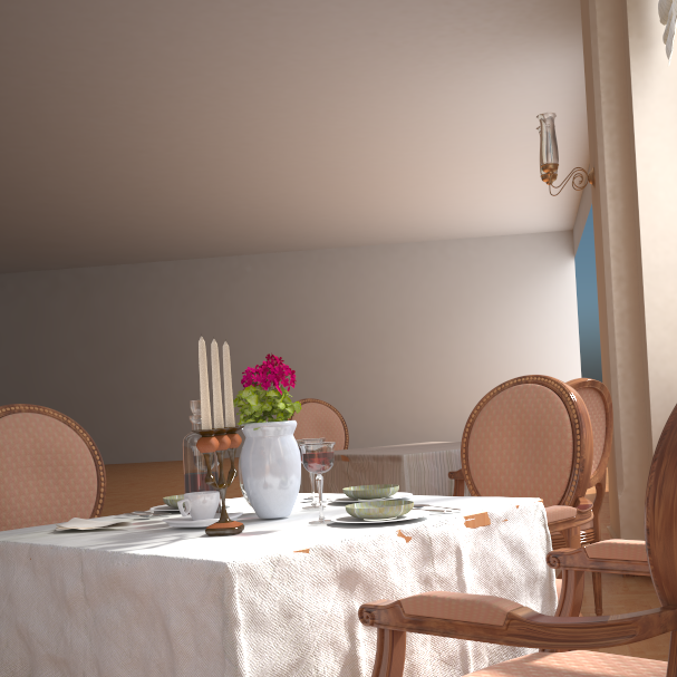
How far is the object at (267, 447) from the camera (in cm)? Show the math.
Opposite edges: (266, 355), (279, 518)
Physical size ≈ 29.9 cm
Apparent size = √((279 − 266)² + (518 − 355)²) = 164 px
Focal length ≈ 990 px
Distance = focal length × physical size ÷ apparent size = 990 × 29.9 ÷ 164 = 180.5 cm
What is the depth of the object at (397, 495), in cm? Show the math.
Opposite edges: (324, 498), (415, 496)
Physical size ≈ 18.6 cm
Apparent size = √((415 − 324)² + (498 − 496)²) = 91 px
Distance = focal length × physical size ÷ apparent size = 990 × 18.6 ÷ 91 = 202.4 cm
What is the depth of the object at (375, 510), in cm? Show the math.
Opposite edges: (346, 511), (413, 505)
Physical size ≈ 11.5 cm
Apparent size = √((413 − 346)² + (511 − 505)²) = 67 px
Distance = focal length × physical size ÷ apparent size = 990 × 11.5 ÷ 67 = 169.9 cm
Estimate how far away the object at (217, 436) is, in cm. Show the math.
Opposite edges: (217, 343), (221, 536)
Physical size ≈ 31.7 cm
Apparent size = √((221 − 217)² + (536 − 343)²) = 193 px
Distance = focal length × physical size ÷ apparent size = 990 × 31.7 ÷ 193 = 162.6 cm
